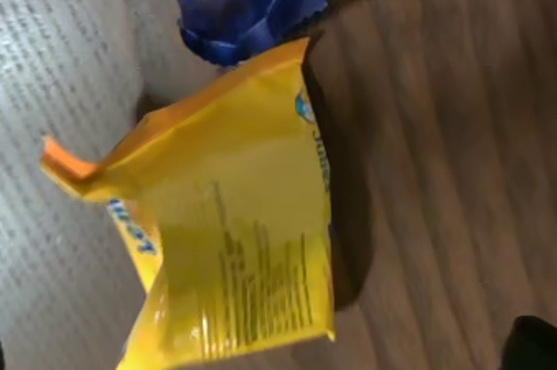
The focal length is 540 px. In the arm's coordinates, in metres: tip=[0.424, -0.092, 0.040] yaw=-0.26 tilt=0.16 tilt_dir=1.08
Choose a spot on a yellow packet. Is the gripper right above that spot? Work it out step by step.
Yellow packet: pixel (211, 181)
Spot straight below the gripper: (237, 279)
Error right in the image: about -0.006 m
Error up in the image: about 0.022 m
Image right, in the arm's axes = (cos(yaw), sin(yaw)) = (cos(-0.26), sin(-0.26)) = (0.966, -0.257)
Image up, in the arm's axes = (-sin(yaw), cos(yaw)) = (0.257, 0.966)
Move = error right * image right + error up * image up = -0.006 * (0.966, -0.257) + 0.022 * (0.257, 0.966) = (0.000, 0.023) m
New position = tip + move = (0.424, -0.092) + (0.000, 0.023) = (0.424, -0.069) m
Length of the move = sqrt(0.000^2 + 0.023^2) = 0.023 m
Lined up (within 0.02 m)? 0.023 >= 0.02, so no
